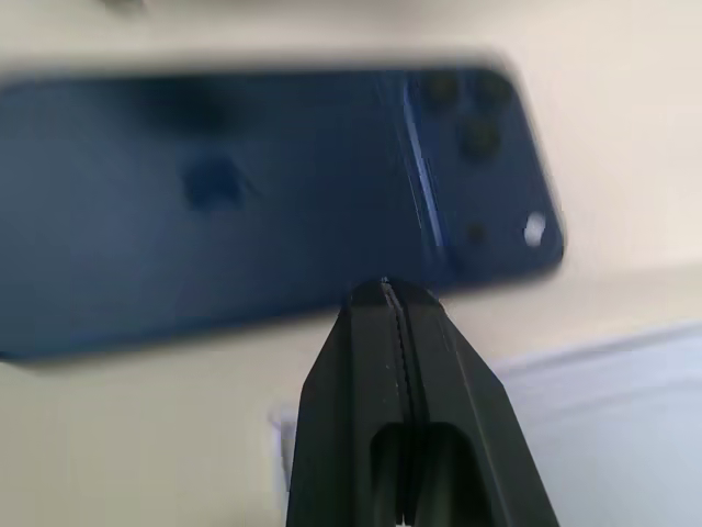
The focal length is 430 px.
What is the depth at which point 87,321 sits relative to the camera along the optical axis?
0.318 feet

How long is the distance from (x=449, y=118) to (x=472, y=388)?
0.091 metres

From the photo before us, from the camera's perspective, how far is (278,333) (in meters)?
0.105

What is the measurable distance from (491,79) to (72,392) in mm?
144

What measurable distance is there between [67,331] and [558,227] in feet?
0.437

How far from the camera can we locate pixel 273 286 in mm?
106

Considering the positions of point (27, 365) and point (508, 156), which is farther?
point (508, 156)

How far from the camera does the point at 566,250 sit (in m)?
0.129

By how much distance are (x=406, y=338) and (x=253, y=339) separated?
48mm

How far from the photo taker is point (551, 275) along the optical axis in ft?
0.413

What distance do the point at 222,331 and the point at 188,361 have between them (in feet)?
0.034

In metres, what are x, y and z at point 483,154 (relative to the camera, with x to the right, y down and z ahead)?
(0.041, -0.032, 0.129)

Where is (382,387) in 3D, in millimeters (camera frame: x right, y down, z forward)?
(5, 17, 60)

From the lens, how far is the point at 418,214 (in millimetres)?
120

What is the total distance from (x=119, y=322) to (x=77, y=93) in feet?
0.195

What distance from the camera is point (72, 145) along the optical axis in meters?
0.105

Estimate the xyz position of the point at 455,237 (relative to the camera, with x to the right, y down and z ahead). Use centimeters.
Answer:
(3.1, -0.7, 12.1)

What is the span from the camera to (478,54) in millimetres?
138

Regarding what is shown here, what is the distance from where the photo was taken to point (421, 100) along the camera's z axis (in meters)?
0.128
